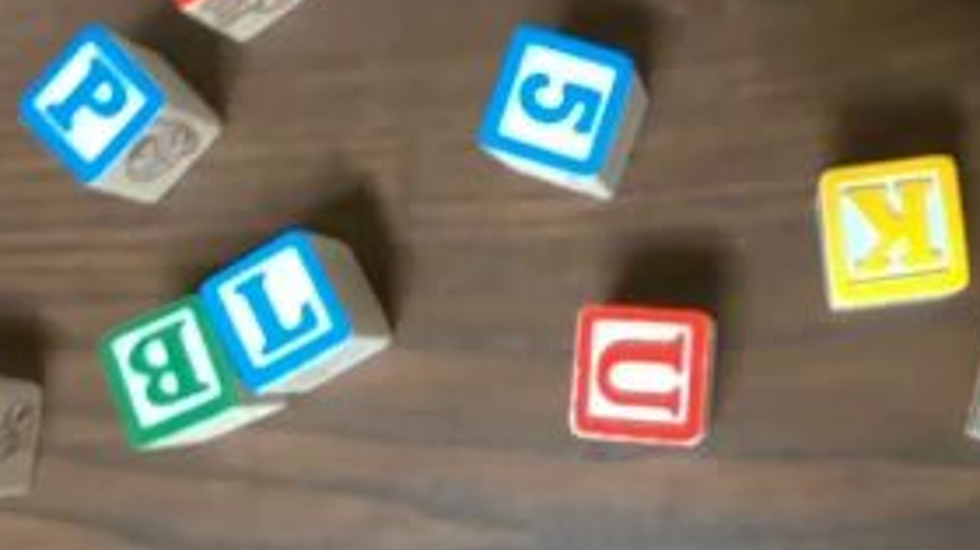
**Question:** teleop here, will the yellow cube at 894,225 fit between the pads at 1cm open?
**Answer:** No

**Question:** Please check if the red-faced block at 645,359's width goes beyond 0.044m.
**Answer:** No

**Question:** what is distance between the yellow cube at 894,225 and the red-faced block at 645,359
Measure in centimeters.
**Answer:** 6.3cm

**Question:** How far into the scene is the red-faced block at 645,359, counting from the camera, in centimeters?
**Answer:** 26.0cm

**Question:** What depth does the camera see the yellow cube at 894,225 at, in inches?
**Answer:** 9.9in

